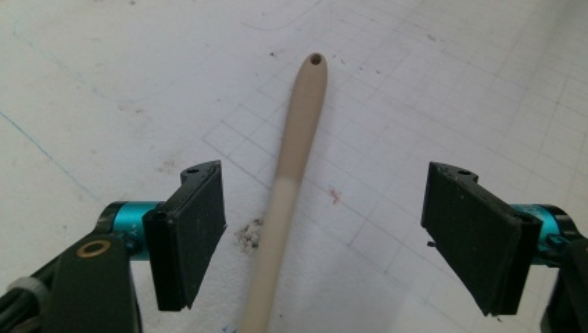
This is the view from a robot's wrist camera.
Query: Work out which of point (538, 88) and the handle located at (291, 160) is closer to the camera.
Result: The handle located at (291, 160).
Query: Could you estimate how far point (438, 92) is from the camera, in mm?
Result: 237 mm.
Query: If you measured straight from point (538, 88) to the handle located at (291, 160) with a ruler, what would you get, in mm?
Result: 216 mm.
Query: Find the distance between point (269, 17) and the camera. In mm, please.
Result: 281 mm.
